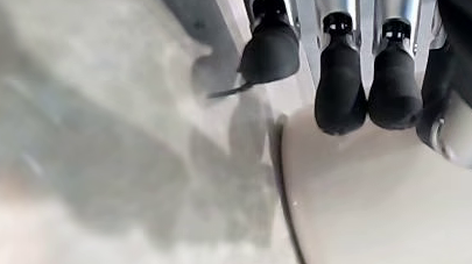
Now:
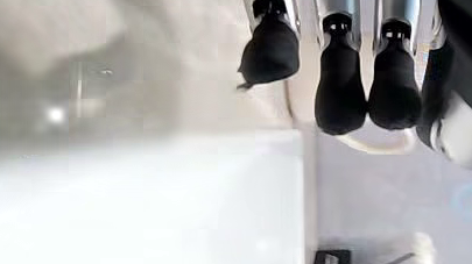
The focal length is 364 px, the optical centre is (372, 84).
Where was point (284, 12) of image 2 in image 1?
on the gripper
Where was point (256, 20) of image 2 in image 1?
on the gripper
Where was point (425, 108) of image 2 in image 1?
on the gripper
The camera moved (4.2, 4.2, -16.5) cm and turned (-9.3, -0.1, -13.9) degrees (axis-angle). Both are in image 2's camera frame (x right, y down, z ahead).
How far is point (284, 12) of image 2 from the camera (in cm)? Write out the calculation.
In image 1: it moves with the camera, so can't triangulate
Depth ≈ 13.3 cm
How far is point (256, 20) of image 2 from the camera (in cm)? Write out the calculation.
In image 1: it moves with the camera, so can't triangulate
Depth ≈ 12.9 cm
